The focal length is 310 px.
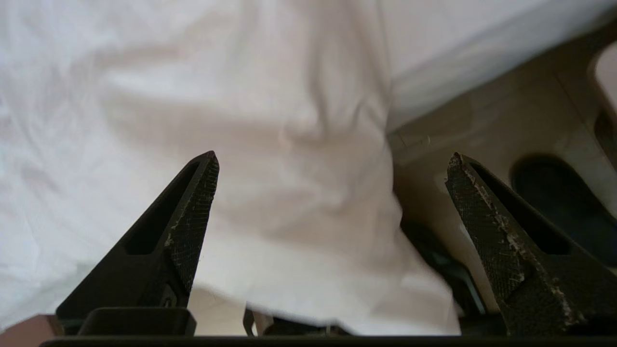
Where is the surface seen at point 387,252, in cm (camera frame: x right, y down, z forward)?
(6.8, 6.9, 27.2)

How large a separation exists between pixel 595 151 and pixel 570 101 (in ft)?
0.420

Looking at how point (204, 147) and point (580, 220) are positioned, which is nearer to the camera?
point (204, 147)

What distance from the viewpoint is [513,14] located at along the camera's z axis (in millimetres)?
244

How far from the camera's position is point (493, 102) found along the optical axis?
0.753 meters

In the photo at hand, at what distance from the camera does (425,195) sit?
2.839ft

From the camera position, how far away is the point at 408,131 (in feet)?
2.748

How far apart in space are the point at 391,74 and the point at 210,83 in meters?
0.159

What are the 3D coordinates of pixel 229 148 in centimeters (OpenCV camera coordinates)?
(-6.6, -2.1, 25.6)

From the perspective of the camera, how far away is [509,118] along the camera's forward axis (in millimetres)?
748

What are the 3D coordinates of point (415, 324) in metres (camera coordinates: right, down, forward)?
(0.090, 0.128, 0.264)

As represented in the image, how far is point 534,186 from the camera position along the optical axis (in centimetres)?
73.2

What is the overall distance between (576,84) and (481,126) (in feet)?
0.669

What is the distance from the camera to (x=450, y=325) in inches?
10.76

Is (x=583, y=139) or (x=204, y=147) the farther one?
(x=583, y=139)

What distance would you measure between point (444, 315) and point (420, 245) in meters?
0.396

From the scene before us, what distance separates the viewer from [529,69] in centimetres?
71.0

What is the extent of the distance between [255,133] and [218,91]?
0.049 meters

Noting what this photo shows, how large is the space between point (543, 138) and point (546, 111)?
2.44 inches

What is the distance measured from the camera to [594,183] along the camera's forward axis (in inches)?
28.27
